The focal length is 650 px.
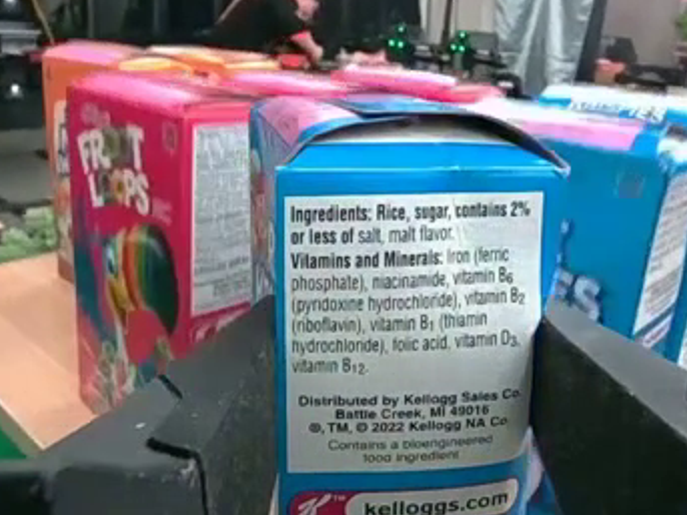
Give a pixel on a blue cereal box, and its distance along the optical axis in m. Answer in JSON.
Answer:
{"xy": [413, 365], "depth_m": 0.088}

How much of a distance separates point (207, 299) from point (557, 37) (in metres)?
4.144

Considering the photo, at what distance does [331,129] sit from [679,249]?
0.390 ft

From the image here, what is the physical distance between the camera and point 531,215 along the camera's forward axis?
0.086 meters

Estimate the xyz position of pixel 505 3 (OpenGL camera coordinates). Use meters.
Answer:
(0.990, 1.555, -3.880)

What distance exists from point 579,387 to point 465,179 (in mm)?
31

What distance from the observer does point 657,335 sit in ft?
0.561

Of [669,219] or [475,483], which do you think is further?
[669,219]

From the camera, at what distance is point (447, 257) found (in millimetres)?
85

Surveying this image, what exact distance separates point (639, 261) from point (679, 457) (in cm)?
9.3

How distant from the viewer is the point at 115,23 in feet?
15.287

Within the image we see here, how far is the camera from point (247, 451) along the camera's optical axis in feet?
0.254

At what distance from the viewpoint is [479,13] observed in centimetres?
394.3

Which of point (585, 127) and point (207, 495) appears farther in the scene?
point (585, 127)

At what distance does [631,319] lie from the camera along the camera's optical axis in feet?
0.505

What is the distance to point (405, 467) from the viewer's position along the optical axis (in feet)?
0.305

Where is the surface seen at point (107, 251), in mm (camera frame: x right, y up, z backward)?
(-74, 2, -205)

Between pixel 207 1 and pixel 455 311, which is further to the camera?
pixel 207 1
